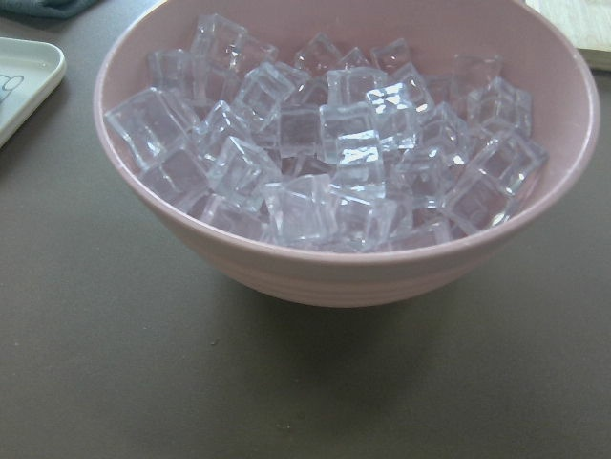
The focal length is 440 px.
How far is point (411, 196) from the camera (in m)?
0.198
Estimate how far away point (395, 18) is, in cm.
25.5
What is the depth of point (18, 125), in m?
0.300
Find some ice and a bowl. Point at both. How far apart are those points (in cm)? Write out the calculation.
Ice: at (348, 85), depth ≈ 22.0 cm
Bowl: at (544, 64), depth ≈ 19.5 cm
Difference across the image ≈ 8.4 cm
Depth difference = 22.0 − 19.5 = 2.5 cm
Total distance = √(difference across the image² + depth difference²) = √(8.4² + 2.5²) = 8.8 cm
